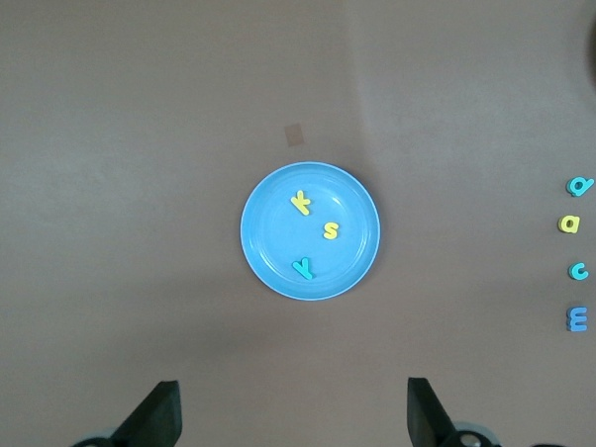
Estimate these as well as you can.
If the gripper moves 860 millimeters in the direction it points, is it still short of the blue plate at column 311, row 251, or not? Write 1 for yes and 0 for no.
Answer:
0
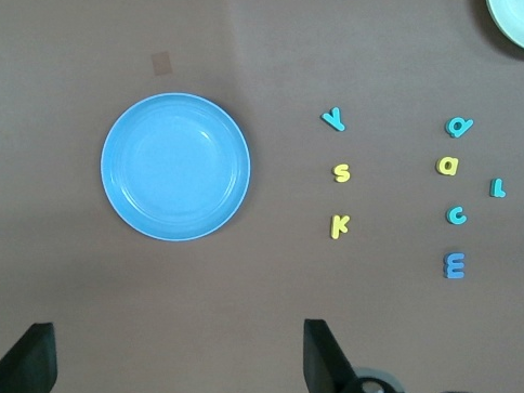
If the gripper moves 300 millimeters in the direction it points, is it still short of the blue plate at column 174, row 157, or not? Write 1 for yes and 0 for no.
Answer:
1
